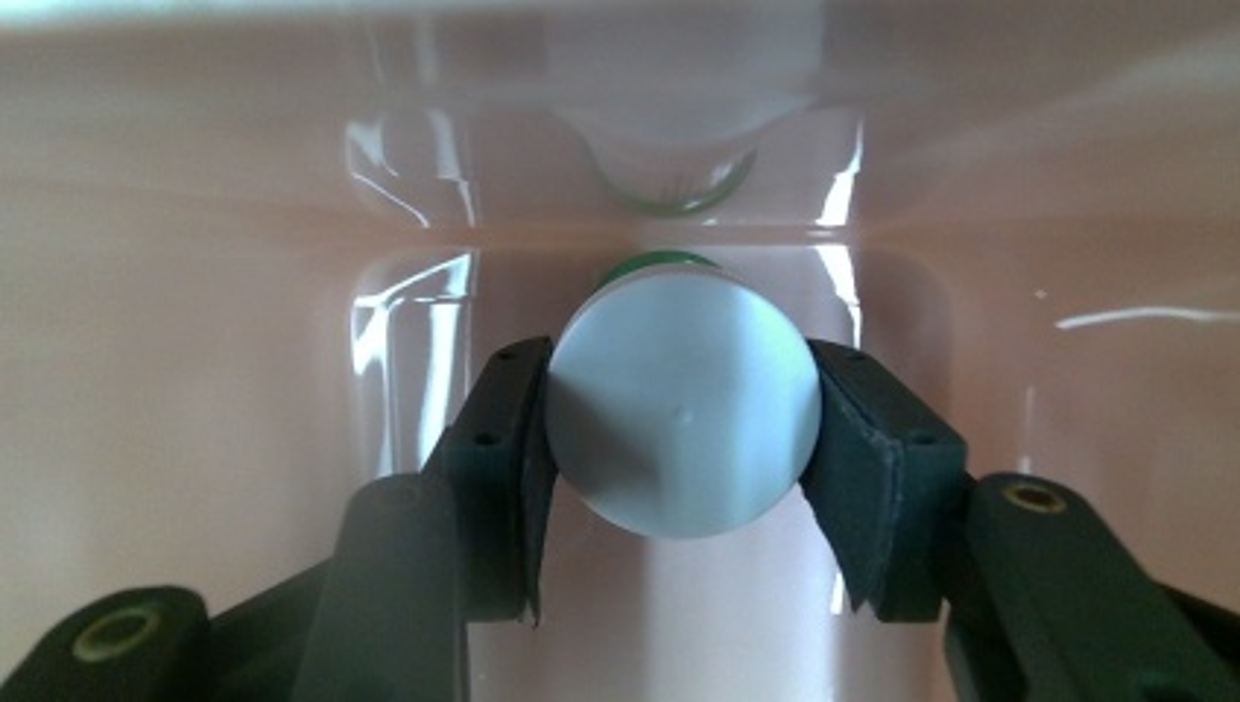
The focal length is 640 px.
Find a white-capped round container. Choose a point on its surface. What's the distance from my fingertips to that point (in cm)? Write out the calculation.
Where the fingertips would meet: pixel (669, 387), depth ≈ 11.2 cm
White-capped round container: pixel (685, 425), depth ≈ 8.6 cm
Forward = object depth - fingertip depth = 8.6 - 11.2 = -2.6 cm
Right of the fingertips ≈ 0.0 cm
Down from the fingertips ≈ 0.4 cm
Straight-line distance = √(forward² + right² + down²) = √((-2.6)² + 0.0² + 0.4²) = 2.6 cm
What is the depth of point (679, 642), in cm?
16.5
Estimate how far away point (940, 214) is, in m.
0.144
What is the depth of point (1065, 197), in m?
0.140
